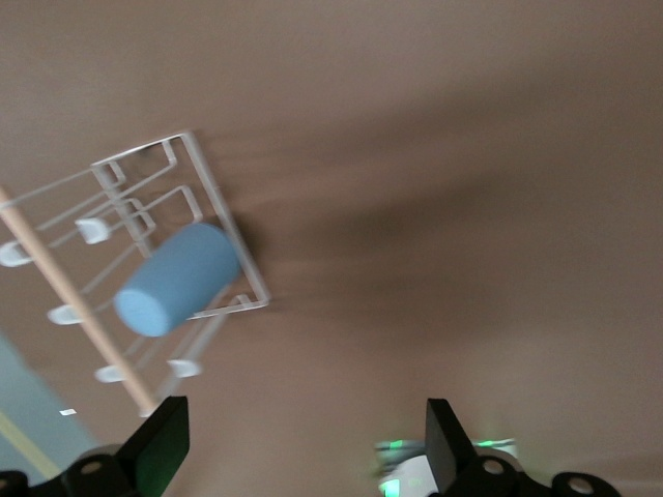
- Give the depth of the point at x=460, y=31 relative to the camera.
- 33.0 centimetres or so.
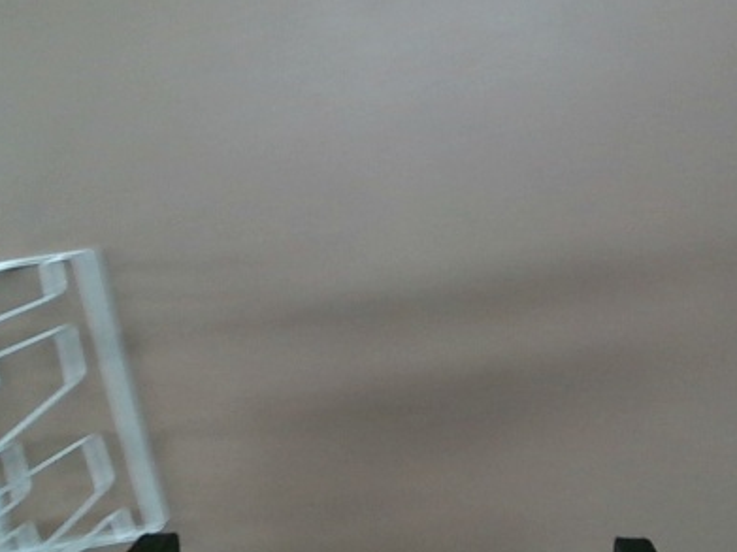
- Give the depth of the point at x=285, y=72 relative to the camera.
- 51.9 centimetres or so.
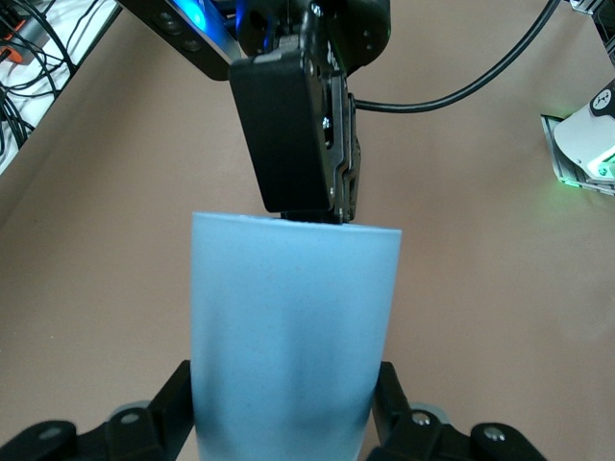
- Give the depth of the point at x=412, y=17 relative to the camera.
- 81.6 centimetres or so.
